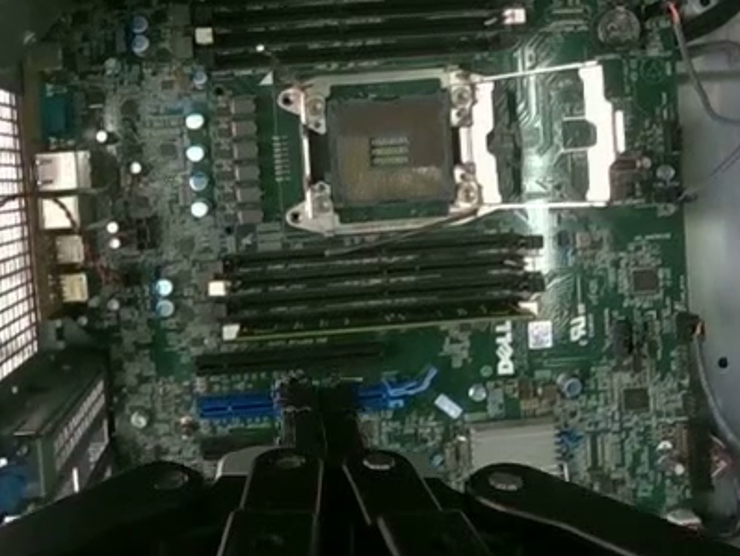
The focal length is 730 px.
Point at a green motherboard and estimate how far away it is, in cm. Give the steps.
Pixel: (389, 179)
Edge pixels: (57, 260), (681, 228)
Apparent size = √((681 - 57)² + (260 - 228)²) = 625 px
Physical size ≈ 29.9 cm
Depth = focal length · physical size / apparent size = 730 · 29.9 / 625 = 34.9 cm
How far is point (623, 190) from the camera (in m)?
0.354
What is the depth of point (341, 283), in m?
0.352
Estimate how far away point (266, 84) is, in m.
0.350
